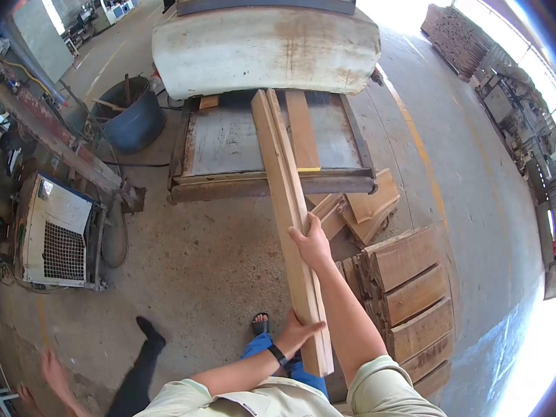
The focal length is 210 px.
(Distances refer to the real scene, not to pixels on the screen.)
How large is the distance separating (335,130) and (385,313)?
3.120 feet

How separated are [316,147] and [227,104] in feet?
1.26

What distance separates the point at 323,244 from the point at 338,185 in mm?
292

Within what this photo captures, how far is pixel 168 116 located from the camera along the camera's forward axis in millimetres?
1755

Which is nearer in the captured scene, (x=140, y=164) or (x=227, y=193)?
(x=227, y=193)

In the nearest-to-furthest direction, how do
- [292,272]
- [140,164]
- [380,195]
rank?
[292,272] → [380,195] → [140,164]

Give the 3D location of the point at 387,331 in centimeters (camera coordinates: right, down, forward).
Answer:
(61.7, 66.2, 91.7)

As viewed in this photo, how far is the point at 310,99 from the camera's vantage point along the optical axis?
2.577ft

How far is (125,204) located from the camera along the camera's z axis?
4.795 ft

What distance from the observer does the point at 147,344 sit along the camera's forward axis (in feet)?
3.42

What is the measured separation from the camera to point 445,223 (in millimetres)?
1556

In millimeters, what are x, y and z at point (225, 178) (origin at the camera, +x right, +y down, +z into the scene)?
(-164, -95, 662)

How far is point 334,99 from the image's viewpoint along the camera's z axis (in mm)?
808

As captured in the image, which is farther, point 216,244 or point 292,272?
point 216,244

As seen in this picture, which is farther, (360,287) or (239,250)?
(239,250)

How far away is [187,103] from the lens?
0.75 meters

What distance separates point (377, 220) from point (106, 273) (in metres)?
2.15

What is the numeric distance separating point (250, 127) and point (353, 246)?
108.0 cm

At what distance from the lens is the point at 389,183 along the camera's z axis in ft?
4.83

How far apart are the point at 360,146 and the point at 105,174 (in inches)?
56.53

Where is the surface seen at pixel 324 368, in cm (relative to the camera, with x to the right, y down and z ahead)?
(12.2, 39.1, 41.1)

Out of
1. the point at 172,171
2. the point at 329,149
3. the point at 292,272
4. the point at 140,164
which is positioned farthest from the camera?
the point at 140,164

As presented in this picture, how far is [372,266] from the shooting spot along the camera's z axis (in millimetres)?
1049
